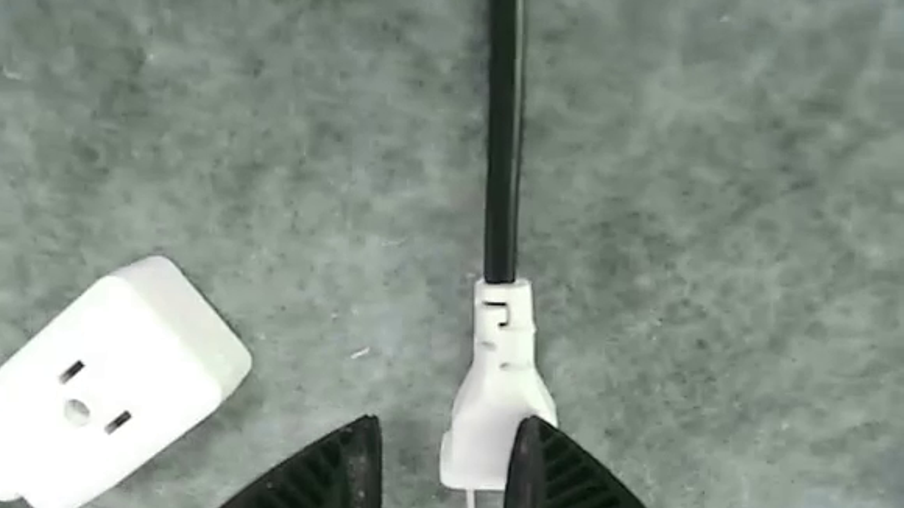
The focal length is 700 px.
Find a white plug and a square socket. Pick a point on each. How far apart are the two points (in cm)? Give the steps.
White plug: pixel (496, 387), depth ≈ 12.9 cm
Square socket: pixel (102, 387), depth ≈ 12.4 cm
Offset across the image ≈ 7.0 cm
Depth offset = 12.9 - 12.4 = 0.5 cm
Total distance = √(offset across the image² + depth offset²) = √(7.0² + 0.5²) = 7.0 cm
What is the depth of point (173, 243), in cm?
13.5
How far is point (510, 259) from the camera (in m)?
0.124
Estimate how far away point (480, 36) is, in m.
0.112
